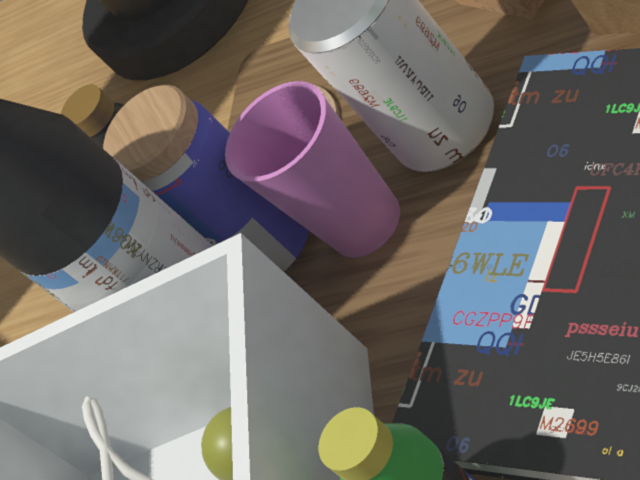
Looking at this photo, what's the depth of the cup near (318, 176)?
31.9 inches
Between the cup near (318, 176) and the can near (397, 76), how far is it?
2.7 inches
Which has the larger distance to the camera, point (307, 70) or the jar near (197, 173)?
Point (307, 70)
What's the depth to the can near (397, 76)?
31.9 inches
